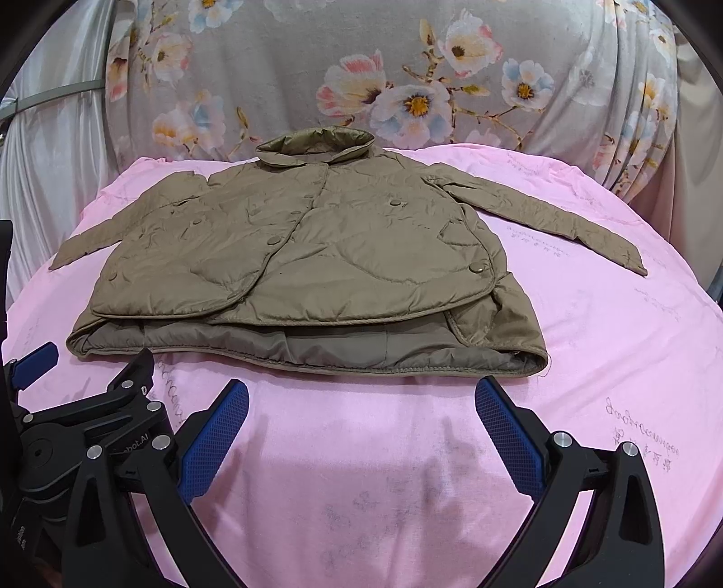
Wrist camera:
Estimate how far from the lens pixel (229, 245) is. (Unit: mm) Looks like 250 mm.
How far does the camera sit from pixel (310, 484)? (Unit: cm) Pixel (310, 484) sits about 11.9 cm away.
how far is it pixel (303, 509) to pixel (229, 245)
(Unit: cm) My estimate is 23.5 cm.
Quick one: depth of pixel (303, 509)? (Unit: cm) Approximately 10.8 cm.
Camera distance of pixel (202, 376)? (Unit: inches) Estimated at 6.6 in.
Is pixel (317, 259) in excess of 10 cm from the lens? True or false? true
